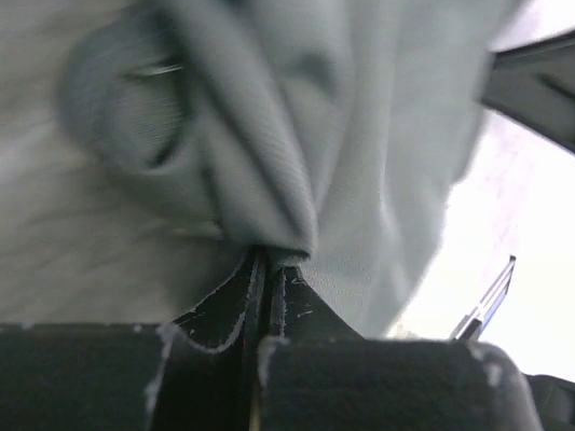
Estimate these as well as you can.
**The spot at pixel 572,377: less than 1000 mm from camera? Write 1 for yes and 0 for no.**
1

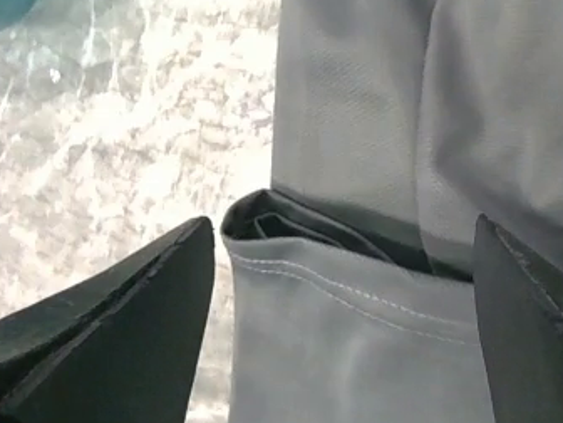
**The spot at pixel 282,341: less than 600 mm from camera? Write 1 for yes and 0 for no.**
1

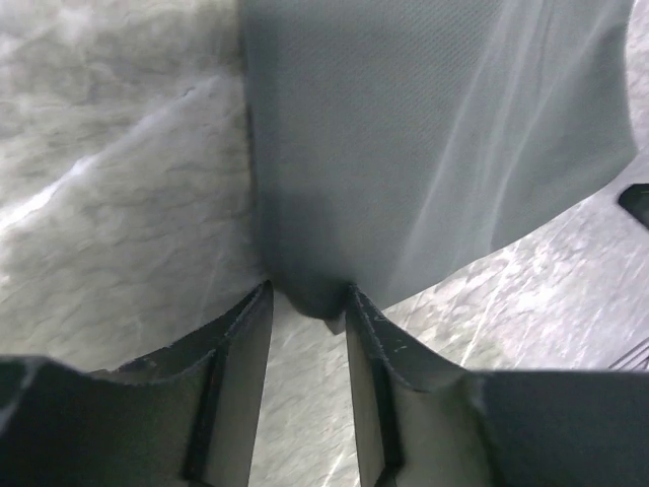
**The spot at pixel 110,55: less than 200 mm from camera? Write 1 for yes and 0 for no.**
1

